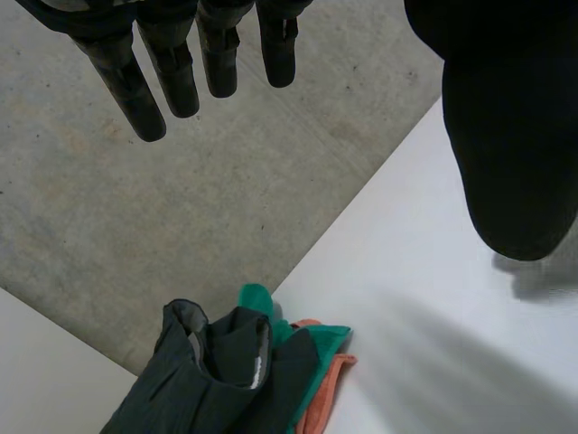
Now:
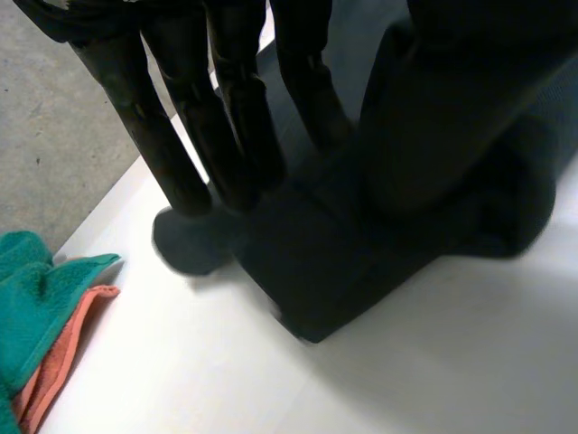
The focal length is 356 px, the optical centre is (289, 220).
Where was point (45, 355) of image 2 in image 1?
[309, 402]
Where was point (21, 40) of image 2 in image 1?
[261, 141]
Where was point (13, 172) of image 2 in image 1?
[246, 236]
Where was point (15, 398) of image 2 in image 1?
[293, 429]
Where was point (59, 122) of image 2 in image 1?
[278, 198]
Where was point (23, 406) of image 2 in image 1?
out of view
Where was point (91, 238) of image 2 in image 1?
[303, 294]
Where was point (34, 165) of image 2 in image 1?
[260, 230]
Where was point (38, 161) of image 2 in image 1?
[262, 227]
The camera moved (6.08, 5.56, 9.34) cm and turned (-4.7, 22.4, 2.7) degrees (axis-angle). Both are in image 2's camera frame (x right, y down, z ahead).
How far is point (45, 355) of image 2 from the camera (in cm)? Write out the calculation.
Match in image 1: (309, 402)
Lens distortion: small
Without the rotation = (309, 402) rotated by (4.7, -22.4, -2.7) degrees = (175, 377)
Parallax in x = 175 - 45 = 130 px
Pixels from centre = 175 - 289 = -114 px
Depth = (focal length * move right - pixels from centre * move ahead) / parallax = (356 * 6.08 - (-114) * 9.34) / 130 = (2164.48 - (-1064.76)) / 130 = 3229.24 / 130 = 24.8 cm
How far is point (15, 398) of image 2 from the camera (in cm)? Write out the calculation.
Match in image 1: (293, 429)
Lens distortion: small
Without the rotation = (293, 429) rotated by (4.7, -22.4, -2.7) degrees = (160, 407)
Parallax in x = 160 - 15 = 145 px
Pixels from centre = 160 - 289 = -129 px
Depth = (focal length * move right - pixels from centre * move ahead) / parallax = (356 * 6.08 - (-129) * 9.34) / 145 = (2164.48 - (-1204.86)) / 145 = 3369.34 / 145 = 23.2 cm
